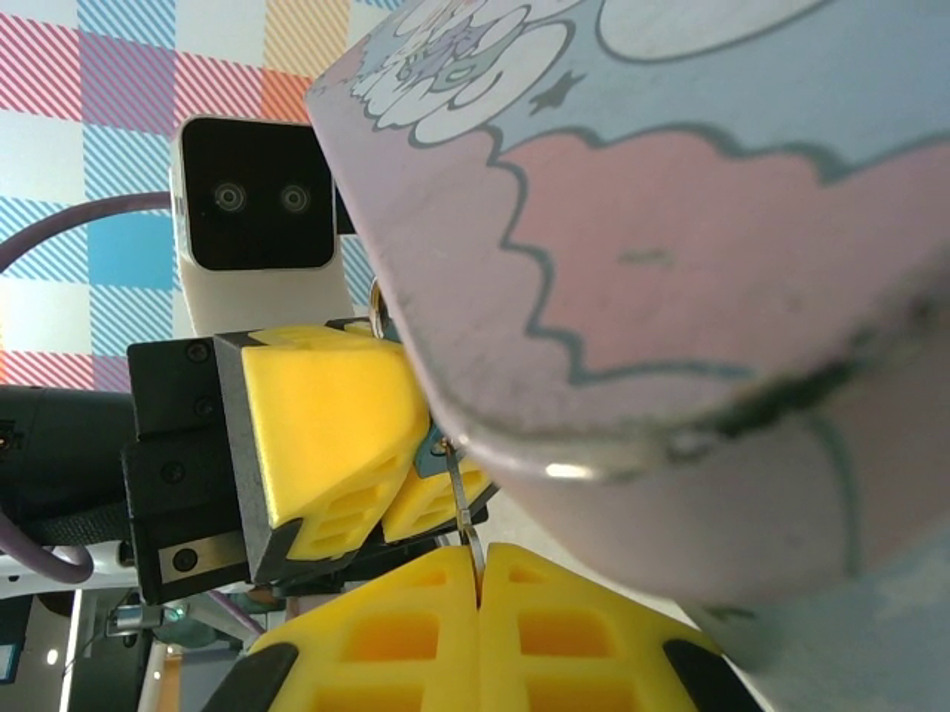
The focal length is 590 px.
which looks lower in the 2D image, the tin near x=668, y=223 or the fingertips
The fingertips
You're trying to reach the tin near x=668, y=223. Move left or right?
Right
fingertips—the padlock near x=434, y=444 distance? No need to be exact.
2 cm
